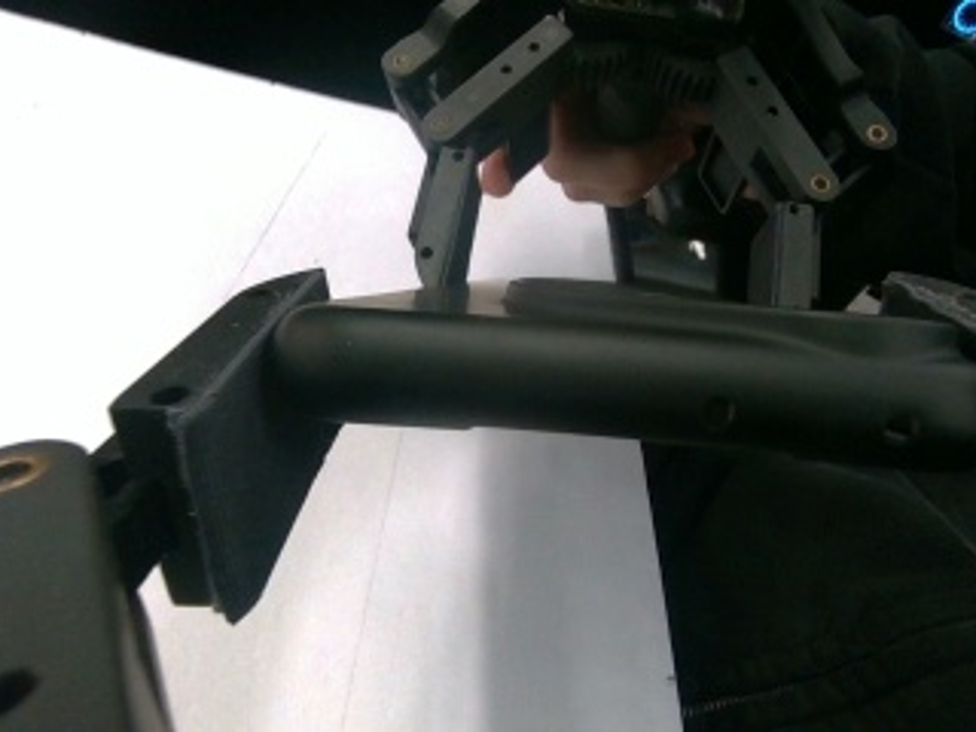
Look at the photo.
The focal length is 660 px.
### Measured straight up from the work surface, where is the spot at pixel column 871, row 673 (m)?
0.016 metres

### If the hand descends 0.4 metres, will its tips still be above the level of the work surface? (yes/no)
no

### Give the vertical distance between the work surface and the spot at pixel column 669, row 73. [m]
0.166 metres

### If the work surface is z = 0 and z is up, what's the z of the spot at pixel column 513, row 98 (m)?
0.153 metres

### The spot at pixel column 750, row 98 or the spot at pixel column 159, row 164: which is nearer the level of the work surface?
the spot at pixel column 159, row 164

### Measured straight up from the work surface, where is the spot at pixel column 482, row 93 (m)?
0.153 metres

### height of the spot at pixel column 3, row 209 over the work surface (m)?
0.000 metres

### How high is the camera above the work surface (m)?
0.218 metres

